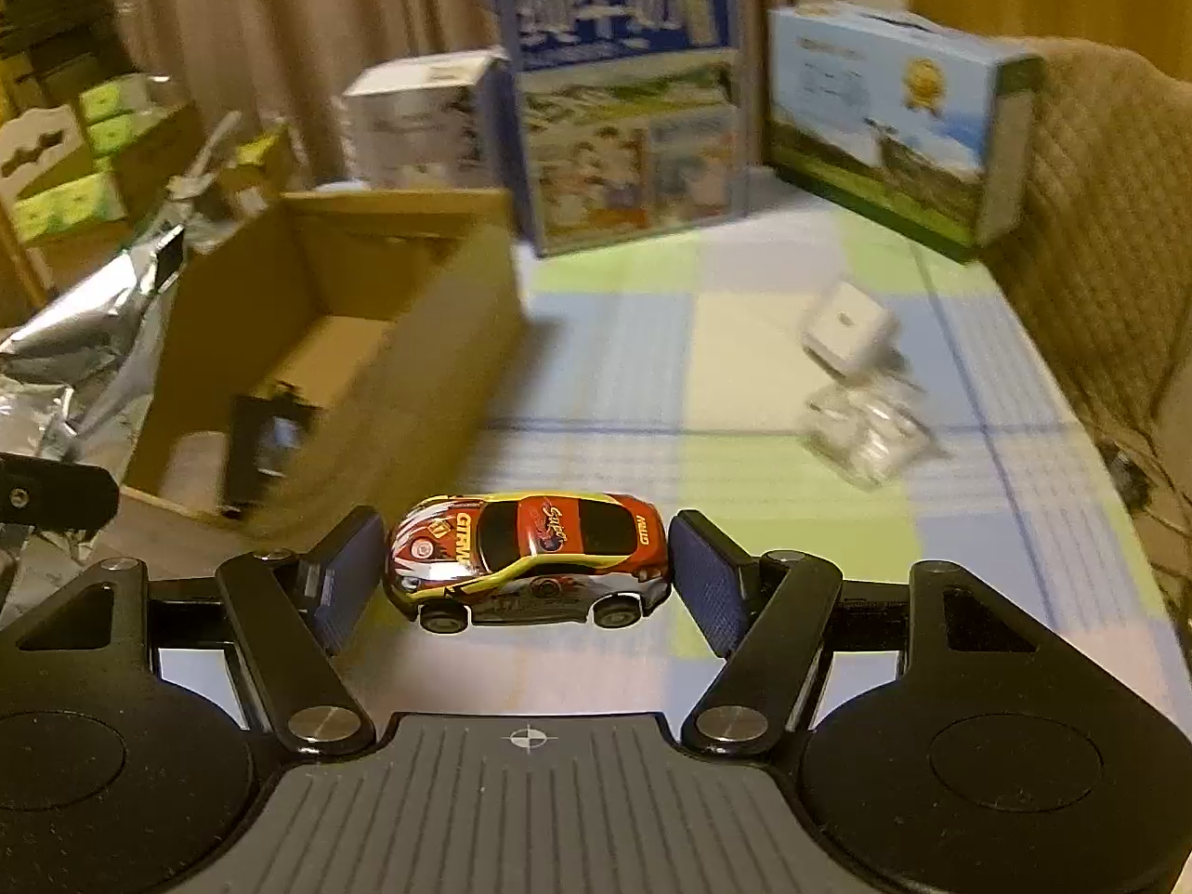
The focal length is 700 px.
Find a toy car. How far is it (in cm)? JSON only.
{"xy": [494, 558], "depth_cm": 12.6}
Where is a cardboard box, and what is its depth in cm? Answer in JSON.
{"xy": [355, 315], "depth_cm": 62.5}
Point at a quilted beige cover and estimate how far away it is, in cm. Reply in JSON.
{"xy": [1098, 269], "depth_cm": 67.7}
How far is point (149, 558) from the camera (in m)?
0.318
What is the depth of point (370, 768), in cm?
5.1
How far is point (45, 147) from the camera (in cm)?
129.8
